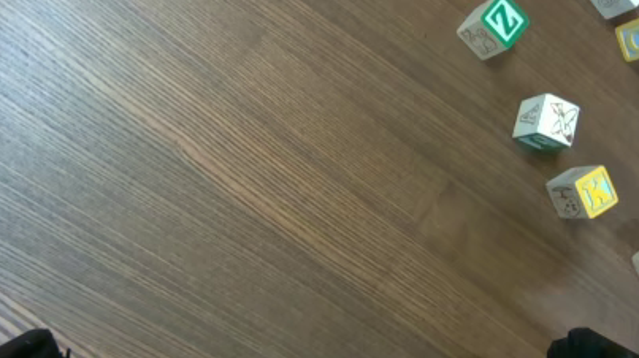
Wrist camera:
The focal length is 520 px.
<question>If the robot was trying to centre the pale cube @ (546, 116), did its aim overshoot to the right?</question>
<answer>no</answer>
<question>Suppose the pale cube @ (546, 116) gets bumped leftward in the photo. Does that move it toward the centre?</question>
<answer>yes</answer>
